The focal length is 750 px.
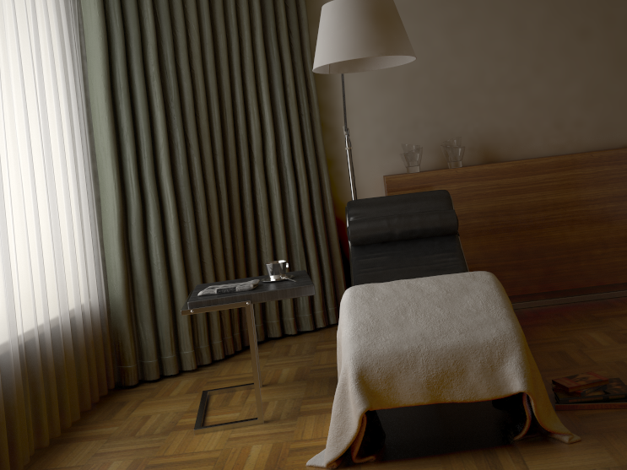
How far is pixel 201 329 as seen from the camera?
416 cm

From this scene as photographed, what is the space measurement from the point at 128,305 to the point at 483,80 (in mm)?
2681

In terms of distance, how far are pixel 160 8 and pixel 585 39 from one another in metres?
2.79

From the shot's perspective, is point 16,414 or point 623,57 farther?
point 623,57

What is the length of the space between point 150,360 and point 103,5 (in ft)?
6.04

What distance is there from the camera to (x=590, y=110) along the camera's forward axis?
16.0 ft

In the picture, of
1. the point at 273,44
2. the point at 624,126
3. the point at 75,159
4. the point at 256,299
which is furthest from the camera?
the point at 624,126

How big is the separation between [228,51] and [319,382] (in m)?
2.01

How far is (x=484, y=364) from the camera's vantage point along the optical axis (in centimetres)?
250

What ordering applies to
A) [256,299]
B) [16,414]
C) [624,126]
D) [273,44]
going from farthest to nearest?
1. [624,126]
2. [273,44]
3. [256,299]
4. [16,414]

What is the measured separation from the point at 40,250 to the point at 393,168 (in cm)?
253

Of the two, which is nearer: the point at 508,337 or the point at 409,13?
the point at 508,337

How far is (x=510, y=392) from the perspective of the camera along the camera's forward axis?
2467 mm

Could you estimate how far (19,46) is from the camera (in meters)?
3.08

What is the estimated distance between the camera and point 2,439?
9.02ft

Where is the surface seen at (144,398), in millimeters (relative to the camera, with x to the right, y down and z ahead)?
(-800, 769, 3741)

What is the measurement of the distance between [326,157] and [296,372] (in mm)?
1524

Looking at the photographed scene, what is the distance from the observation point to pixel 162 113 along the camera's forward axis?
400 centimetres

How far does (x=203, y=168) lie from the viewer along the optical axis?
4.23 meters

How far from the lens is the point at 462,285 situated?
283 centimetres

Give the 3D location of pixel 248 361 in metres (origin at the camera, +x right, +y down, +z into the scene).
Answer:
(-0.35, 0.68, 4.19)

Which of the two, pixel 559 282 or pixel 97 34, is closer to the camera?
pixel 97 34

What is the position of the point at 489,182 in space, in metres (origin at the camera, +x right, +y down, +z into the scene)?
(1.08, -0.32, 4.52)
